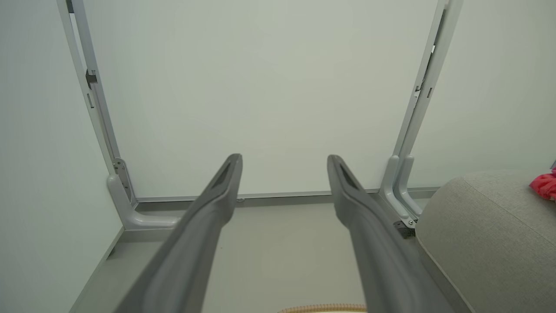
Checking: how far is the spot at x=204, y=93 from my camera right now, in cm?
I'd say 60.7 cm.
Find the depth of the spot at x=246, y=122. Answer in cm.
Roughly 66.5 cm from the viewpoint.
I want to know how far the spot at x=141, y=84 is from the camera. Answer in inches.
Depth: 22.4 in.
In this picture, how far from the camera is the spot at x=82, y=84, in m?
Maybe 0.447 m.
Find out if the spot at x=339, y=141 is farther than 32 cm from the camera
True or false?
true
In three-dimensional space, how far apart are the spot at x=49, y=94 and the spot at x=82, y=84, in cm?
Close to 9.1 cm.
